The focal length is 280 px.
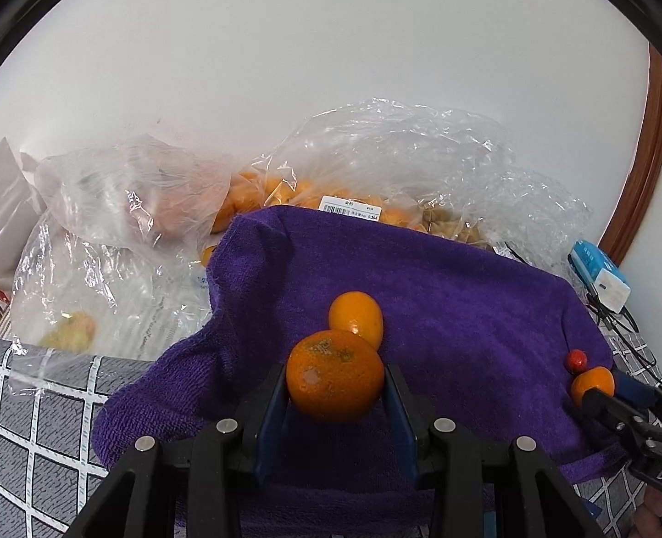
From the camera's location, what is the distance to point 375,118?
0.257 metres

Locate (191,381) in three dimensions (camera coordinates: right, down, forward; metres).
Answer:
(-0.054, 0.042, 0.092)

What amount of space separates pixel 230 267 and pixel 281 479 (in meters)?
0.111

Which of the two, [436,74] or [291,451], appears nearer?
[291,451]

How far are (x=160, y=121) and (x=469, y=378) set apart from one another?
1.379ft

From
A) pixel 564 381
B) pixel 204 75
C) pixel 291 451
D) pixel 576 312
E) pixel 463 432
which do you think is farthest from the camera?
pixel 204 75

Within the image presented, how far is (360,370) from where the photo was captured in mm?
100

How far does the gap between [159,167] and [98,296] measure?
0.389 ft

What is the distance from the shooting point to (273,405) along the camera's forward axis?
8.4 cm

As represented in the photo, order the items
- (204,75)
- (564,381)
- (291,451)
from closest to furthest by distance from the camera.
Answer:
(291,451) → (564,381) → (204,75)

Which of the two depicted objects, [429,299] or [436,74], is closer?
[429,299]

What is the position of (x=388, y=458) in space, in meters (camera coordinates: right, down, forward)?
(0.028, 0.090, 0.111)

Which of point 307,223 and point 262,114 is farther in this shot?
point 262,114

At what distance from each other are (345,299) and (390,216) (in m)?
0.133

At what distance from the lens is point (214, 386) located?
100 mm

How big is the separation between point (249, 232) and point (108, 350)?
116 mm

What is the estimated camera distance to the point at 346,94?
28.9 centimetres

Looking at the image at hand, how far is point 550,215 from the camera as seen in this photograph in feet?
1.000

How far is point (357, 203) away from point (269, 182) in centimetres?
8.8

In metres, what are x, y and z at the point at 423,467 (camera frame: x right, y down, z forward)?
(0.025, 0.052, 0.059)

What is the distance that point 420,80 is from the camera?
279 millimetres

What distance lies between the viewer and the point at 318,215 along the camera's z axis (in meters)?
0.229

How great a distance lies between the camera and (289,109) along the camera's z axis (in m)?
0.294
